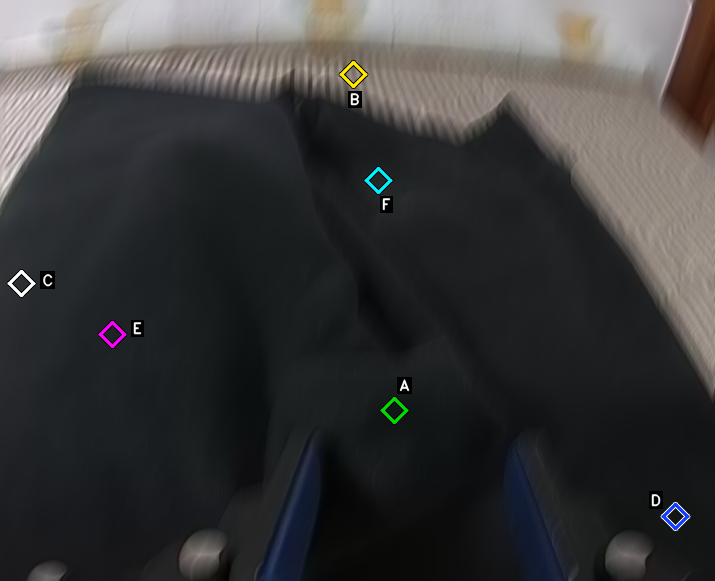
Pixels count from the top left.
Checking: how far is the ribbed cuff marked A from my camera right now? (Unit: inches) Roughly 4.6 in.
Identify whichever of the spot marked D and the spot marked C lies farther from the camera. The spot marked C is the farther one.
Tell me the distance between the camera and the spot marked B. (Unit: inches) Looks like 17.4 in.
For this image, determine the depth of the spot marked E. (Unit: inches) I'd estimate 5.9 in.
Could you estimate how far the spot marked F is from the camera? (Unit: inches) Roughly 11.8 in.
